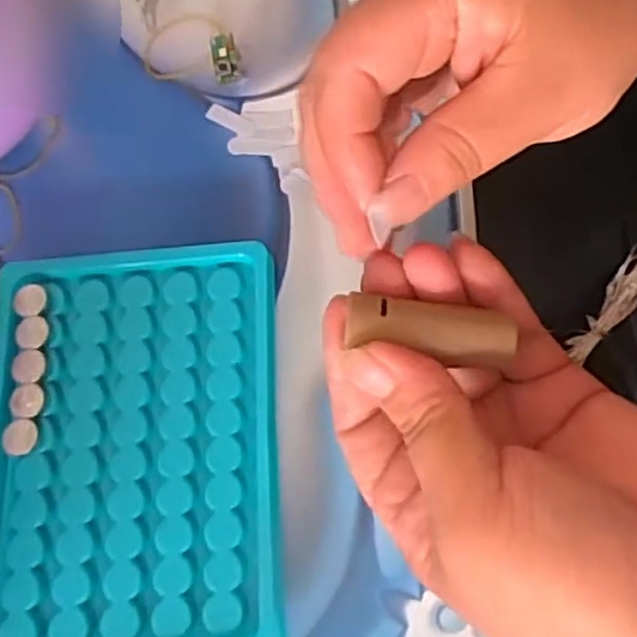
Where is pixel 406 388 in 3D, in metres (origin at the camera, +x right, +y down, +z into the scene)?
(0.024, 0.018, 0.205)

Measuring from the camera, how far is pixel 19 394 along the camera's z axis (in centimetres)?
27.1

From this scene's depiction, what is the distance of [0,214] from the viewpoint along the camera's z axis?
0.31 m

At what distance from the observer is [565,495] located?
18.8 centimetres

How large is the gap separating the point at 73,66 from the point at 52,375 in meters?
0.14

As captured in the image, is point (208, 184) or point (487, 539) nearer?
point (487, 539)

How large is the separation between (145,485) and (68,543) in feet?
0.09

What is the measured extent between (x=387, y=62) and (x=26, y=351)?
16.6 cm

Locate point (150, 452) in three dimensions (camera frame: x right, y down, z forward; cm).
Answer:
(-5.5, 4.2, 26.8)

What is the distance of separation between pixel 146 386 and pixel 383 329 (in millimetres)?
100

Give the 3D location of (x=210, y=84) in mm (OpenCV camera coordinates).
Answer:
(-46, -100, 311)

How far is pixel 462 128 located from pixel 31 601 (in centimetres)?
19.9

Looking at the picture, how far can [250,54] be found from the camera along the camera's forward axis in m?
0.31

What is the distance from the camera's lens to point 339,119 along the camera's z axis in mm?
185

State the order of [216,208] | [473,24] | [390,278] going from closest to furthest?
1. [473,24]
2. [390,278]
3. [216,208]

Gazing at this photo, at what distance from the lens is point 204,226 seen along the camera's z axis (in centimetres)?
29.7

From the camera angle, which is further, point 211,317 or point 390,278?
point 211,317

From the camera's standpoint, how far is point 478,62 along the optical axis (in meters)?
0.19

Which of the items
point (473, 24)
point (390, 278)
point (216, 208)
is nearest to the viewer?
point (473, 24)

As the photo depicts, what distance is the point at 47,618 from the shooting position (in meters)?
0.26

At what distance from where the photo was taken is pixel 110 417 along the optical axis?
0.27 m

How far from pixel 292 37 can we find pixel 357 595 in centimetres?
21.7

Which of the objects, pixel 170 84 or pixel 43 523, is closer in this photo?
pixel 43 523
